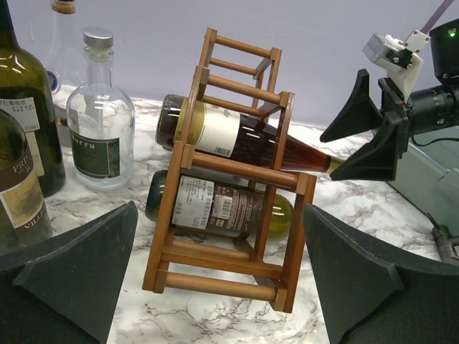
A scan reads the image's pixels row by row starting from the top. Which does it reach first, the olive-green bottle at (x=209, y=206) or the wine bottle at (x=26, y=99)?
The wine bottle
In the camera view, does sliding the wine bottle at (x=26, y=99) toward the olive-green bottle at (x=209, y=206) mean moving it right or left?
Right
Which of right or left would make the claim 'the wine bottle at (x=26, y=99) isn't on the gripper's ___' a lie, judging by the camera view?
Left
